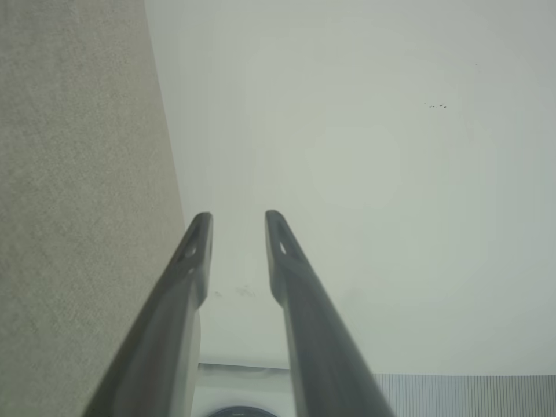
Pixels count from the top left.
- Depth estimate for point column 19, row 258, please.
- Roughly 0.138 m
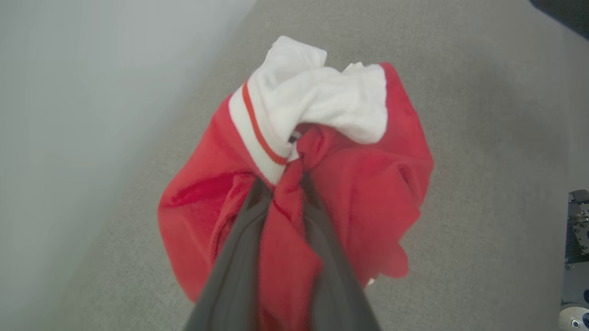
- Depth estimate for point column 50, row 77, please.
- Roughly 0.303 m
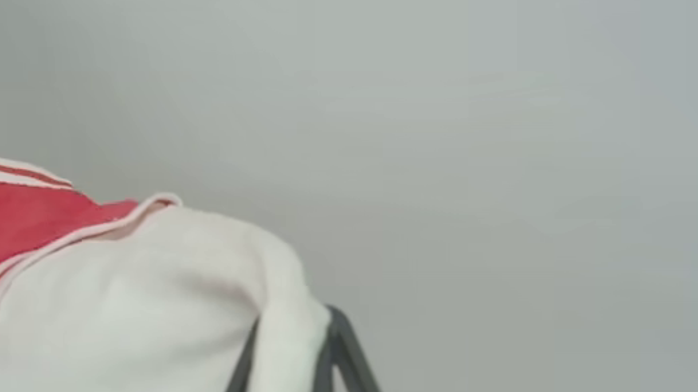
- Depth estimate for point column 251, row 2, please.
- Roughly 0.370 m
